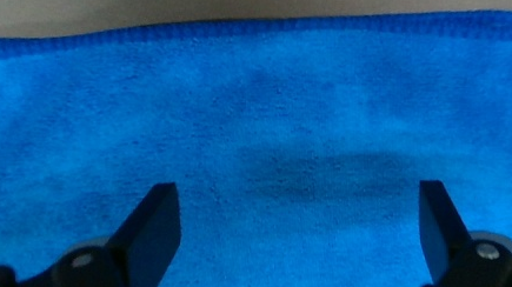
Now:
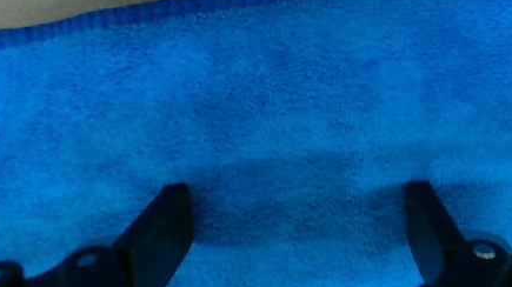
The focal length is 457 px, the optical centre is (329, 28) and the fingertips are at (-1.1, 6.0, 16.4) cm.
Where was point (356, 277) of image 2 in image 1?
[308, 252]
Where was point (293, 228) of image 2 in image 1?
[257, 214]
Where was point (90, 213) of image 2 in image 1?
[86, 191]
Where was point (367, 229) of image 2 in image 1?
[319, 213]
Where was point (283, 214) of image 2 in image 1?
[250, 201]
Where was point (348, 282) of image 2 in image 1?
[302, 257]
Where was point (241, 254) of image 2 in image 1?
[213, 231]
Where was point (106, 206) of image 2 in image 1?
[100, 186]
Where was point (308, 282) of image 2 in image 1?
[267, 260]
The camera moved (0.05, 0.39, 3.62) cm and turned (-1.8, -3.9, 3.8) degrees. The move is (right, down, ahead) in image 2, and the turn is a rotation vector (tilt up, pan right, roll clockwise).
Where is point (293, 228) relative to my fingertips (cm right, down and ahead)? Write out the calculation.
In image 1: (257, 214)
Lens distortion: small
Corrected for the turn = (257, 214) rotated by (1.8, 3.9, -3.8) degrees = (301, 199)
Shift in y = 199 - 228 = -29 px
Pixels from centre = 199 - 28 = 171 px
Depth = (focal length · move down - pixels from centre · move ahead) / shift = (457 · 0.39 - 171 · 3.62) / (-29) = (178.23 - 619.02) / (-29) = -440.79 / (-29) = 15.2 cm
Right of the camera = (x - centre x) · depth / focal length = (293 - 329) · 15.2 / 457 = -1.2 cm
Down from the camera = (y - centre y) · depth / focal length = (228 - 28) · 15.2 / 457 = 6.7 cm
From the fingertips = (right, down, depth) - fingertips = (-1.2, 6.7, 15.2) - (-1.1, 6.0, 16.4) = (-0.1, 0.7, -1.2) cm
If I closed now, would that point be between the fingertips? yes
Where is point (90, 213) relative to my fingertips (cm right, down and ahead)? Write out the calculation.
In image 1: (86, 191)
Lens distortion: small
Corrected for the turn = (86, 191) rotated by (1.8, 3.9, -3.8) degrees = (137, 184)
Shift in x = 137 - 90 = 47 px
Pixels from centre = 137 - 329 = -192 px
Depth = (focal length · move right - pixels from centre · move ahead) / shift = (457 · 0.05 - (-192) · 3.62) / 47 = (22.85 - (-695.04)) / 47 = 717.89 / 47 = 15.3 cm
Right of the camera = (x - centre x) · depth / focal length = (90 - 329) · 15.3 / 457 = -8.0 cm
Down from the camera = (y - centre y) · depth / focal length = (213 - 28) · 15.3 / 457 = 6.2 cm
From the fingertips = (right, down, depth) - fingertips = (-8.0, 6.2, 15.3) - (-1.1, 6.0, 16.4) = (-6.9, 0.2, -1.1) cm
If I closed now, would that point be between the fingertips? no
